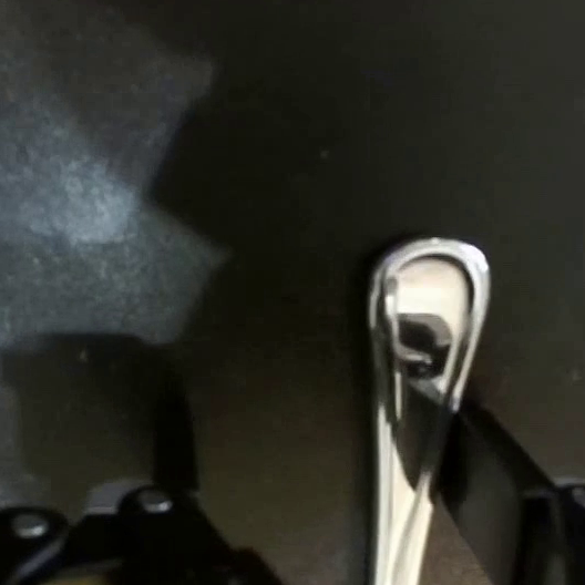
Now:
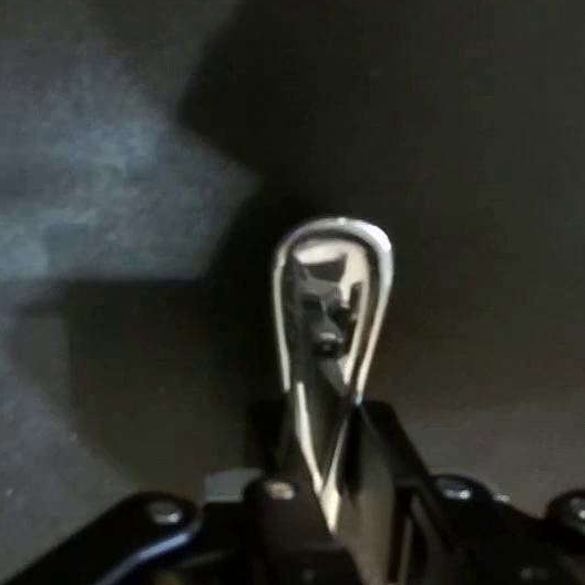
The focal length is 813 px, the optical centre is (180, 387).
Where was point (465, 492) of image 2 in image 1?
on the gripper
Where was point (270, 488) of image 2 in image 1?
on the gripper
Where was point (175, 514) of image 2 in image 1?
on the gripper
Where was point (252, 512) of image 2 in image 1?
on the gripper
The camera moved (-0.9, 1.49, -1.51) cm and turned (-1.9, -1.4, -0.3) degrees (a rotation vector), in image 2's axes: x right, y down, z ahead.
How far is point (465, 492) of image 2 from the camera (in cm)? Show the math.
Match in image 1: it moves with the camera, so can't triangulate
Depth by eye ≈ 12.7 cm
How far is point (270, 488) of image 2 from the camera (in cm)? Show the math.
Match in image 1: it moves with the camera, so can't triangulate
Depth by eye ≈ 12.8 cm
